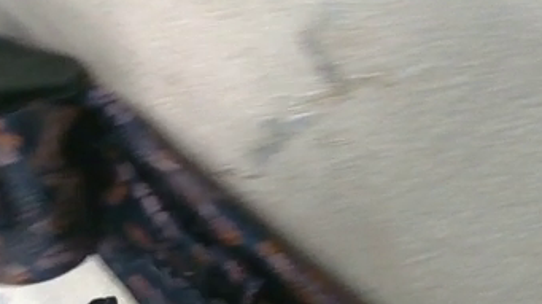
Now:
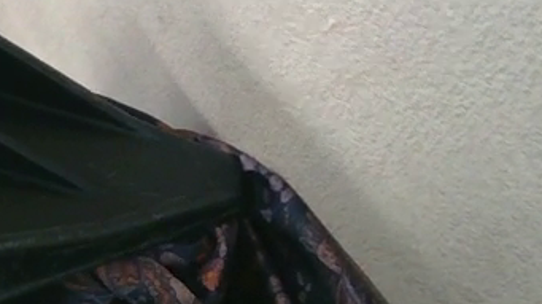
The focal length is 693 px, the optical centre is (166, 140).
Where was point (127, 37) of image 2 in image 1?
out of view
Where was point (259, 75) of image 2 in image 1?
out of view
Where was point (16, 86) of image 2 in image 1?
moved
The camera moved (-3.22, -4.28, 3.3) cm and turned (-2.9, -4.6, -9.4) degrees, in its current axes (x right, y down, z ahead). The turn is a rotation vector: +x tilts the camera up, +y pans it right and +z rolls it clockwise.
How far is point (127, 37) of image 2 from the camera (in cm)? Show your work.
In image 1: out of view, so can't triangulate
Estimated depth ≈ 19.5 cm
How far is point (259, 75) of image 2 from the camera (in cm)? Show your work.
In image 1: out of view, so can't triangulate
Estimated depth ≈ 14.6 cm
